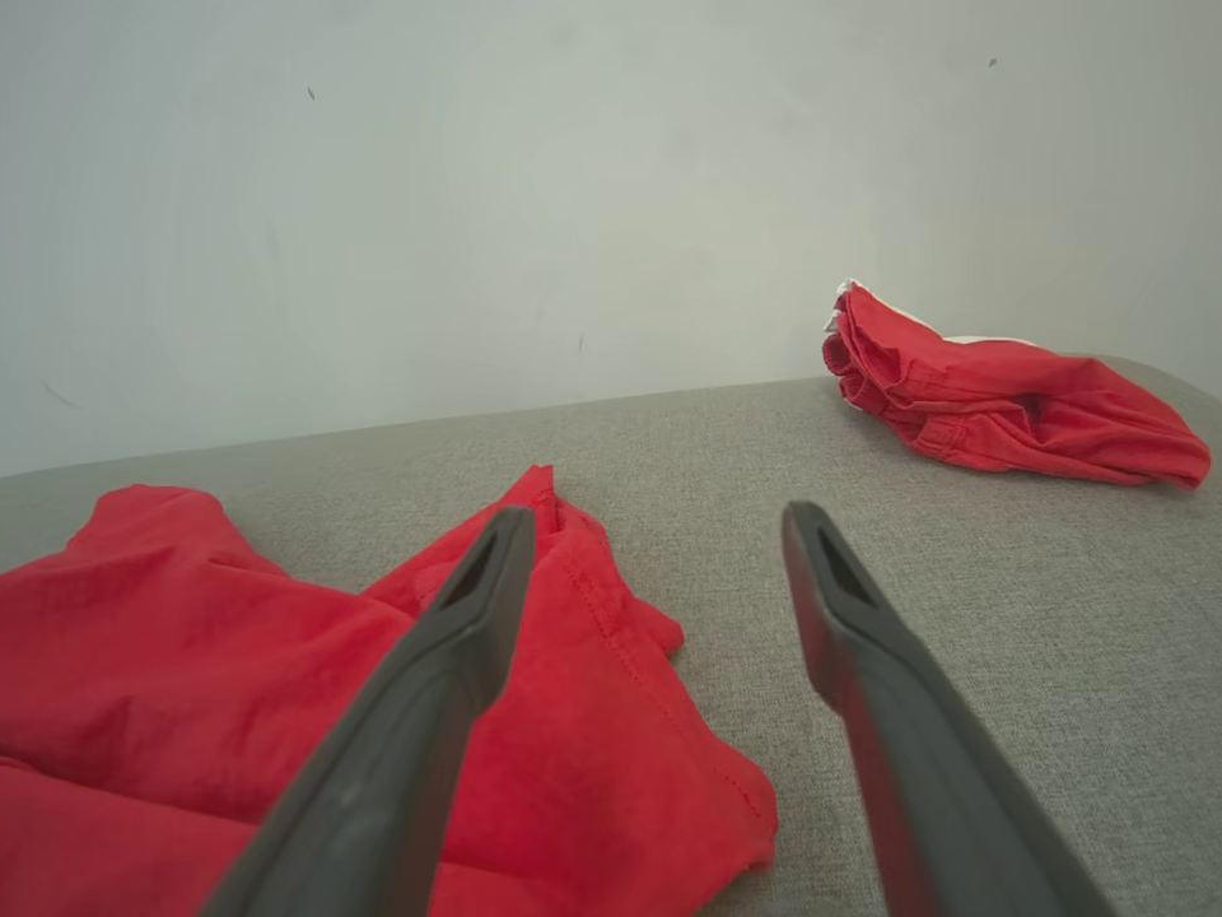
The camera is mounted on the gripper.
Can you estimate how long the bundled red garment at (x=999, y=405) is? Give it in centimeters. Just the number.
20.4
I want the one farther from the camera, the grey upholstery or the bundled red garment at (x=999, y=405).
bundled red garment
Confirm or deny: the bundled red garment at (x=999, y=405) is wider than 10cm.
No.
